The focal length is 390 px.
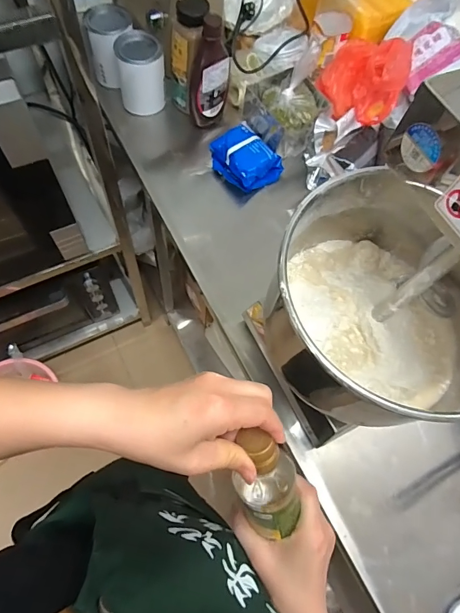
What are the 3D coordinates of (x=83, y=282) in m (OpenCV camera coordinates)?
(-0.424, -0.069, 1.101)

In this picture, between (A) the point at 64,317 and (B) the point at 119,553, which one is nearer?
(B) the point at 119,553

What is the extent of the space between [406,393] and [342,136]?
54.3 centimetres

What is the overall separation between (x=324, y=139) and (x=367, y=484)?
2.116 feet

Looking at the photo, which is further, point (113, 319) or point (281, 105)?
point (113, 319)

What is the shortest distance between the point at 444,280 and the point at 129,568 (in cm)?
54.7

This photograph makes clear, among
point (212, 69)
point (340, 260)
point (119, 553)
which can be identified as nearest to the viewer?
point (119, 553)

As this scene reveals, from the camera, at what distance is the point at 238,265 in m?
0.753

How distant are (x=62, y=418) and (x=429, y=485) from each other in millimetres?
620

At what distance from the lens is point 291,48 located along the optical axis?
2.816 ft

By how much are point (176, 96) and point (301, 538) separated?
2.925 feet

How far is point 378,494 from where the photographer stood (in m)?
0.621

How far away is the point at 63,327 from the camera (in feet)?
4.188

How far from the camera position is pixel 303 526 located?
0.356 m

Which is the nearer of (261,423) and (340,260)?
(261,423)

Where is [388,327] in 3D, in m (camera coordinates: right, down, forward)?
(0.216, 0.029, 0.543)

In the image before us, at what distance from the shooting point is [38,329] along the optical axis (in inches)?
48.42

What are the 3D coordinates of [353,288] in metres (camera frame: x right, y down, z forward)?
(0.175, -0.025, 0.565)

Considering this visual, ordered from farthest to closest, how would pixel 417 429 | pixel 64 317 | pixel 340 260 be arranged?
pixel 64 317 → pixel 417 429 → pixel 340 260

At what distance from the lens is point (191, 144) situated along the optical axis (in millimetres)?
906

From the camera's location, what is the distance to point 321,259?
60.5 cm

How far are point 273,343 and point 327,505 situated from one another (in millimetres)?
272

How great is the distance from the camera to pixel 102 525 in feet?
0.948
